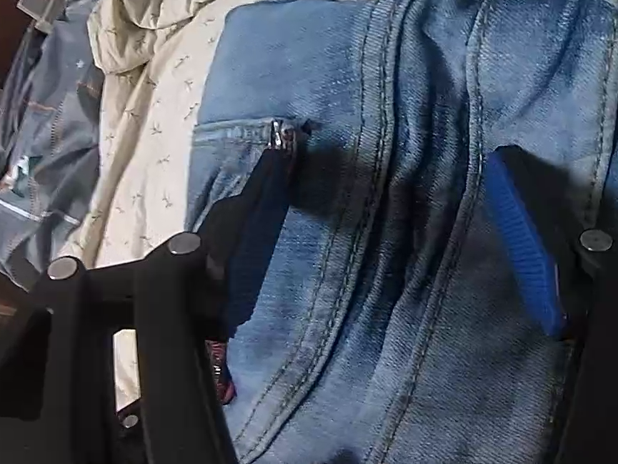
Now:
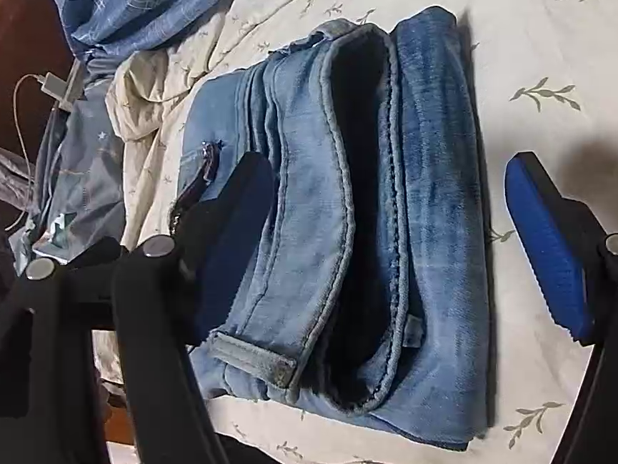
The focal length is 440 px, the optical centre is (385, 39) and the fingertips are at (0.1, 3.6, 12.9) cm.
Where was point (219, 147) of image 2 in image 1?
[307, 132]
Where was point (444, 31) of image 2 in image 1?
out of view
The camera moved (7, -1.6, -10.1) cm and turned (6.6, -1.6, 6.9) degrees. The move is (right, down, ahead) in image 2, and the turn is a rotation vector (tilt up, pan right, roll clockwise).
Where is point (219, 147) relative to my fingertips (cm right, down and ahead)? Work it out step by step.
In image 1: (307, 132)
Lens distortion: too large to triangulate
Estimated depth: about 22.5 cm
Right of the camera: about -9.1 cm
Down from the camera: about 5.9 cm
Offset = (right, down, depth) - fingertips = (-9.1, 5.9, 22.5) - (0.1, 3.6, 12.9) = (-9.2, 2.3, 9.6) cm
Would closing now pinch that exact spot? no
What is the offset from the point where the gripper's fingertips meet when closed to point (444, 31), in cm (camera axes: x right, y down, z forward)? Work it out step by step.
In image 1: out of view, so can't triangulate
Estimated depth: about 19.7 cm
Right of the camera = (x - centre x) * depth / focal length = (444 - 385) * 19.7 / 440 = 2.6 cm
Down from the camera = (y - centre y) * depth / focal length = (31 - 39) * 19.7 / 440 = -0.4 cm
Offset = (right, down, depth) - fingertips = (2.6, -0.4, 19.7) - (0.1, 3.6, 12.9) = (2.5, -4.0, 6.8) cm
Would closing now pinch that exact spot? no
